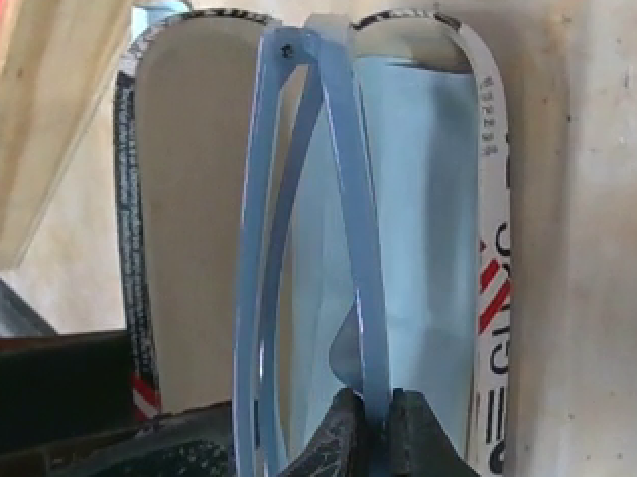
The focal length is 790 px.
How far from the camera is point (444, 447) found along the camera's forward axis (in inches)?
4.24

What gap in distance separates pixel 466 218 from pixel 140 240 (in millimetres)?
79

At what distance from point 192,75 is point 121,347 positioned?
0.234 feet

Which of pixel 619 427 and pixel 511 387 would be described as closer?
pixel 619 427

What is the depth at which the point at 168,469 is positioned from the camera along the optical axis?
17.9 centimetres

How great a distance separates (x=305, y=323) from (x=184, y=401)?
0.188 feet

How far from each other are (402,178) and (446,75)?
0.096ft

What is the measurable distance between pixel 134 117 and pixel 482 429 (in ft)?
0.37

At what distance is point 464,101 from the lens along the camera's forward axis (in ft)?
0.64

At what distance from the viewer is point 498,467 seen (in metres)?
0.20

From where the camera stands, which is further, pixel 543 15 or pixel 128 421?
pixel 128 421

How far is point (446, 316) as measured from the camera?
0.678 feet

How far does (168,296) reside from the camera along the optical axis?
19.2 centimetres

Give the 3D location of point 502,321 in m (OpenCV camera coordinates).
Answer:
(0.045, 0.020, 0.189)

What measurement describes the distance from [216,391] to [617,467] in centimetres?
10.0

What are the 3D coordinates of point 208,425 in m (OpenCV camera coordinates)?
(-0.025, 0.043, 0.183)

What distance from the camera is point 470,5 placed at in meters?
0.20

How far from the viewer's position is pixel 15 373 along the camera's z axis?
19.5cm

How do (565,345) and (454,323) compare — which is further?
(454,323)

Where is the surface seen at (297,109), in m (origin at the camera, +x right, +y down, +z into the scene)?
(-0.003, -0.022, 0.141)

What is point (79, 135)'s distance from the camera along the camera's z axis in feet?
1.45
